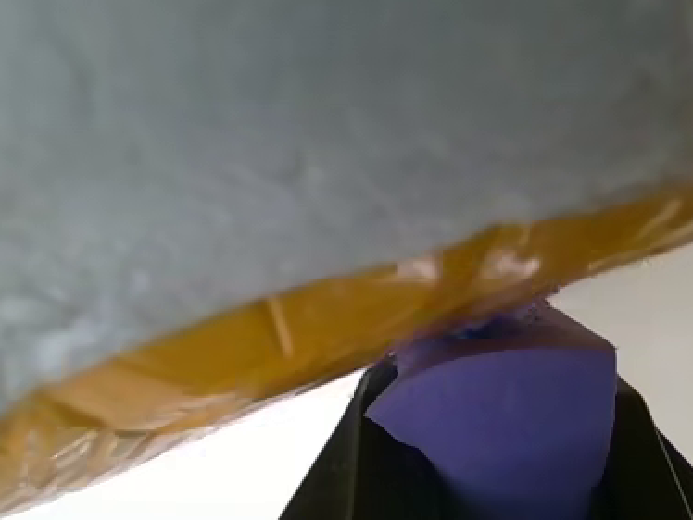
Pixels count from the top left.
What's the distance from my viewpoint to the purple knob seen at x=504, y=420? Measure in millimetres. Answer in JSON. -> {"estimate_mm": 65}
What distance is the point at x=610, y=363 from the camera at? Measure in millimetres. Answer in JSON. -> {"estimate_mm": 63}
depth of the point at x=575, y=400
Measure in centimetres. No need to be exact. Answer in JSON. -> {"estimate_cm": 6}
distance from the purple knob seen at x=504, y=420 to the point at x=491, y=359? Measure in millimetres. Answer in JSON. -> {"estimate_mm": 6}
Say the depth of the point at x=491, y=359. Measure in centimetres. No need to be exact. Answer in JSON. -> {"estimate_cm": 6}
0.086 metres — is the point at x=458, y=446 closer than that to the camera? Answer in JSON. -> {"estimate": true}
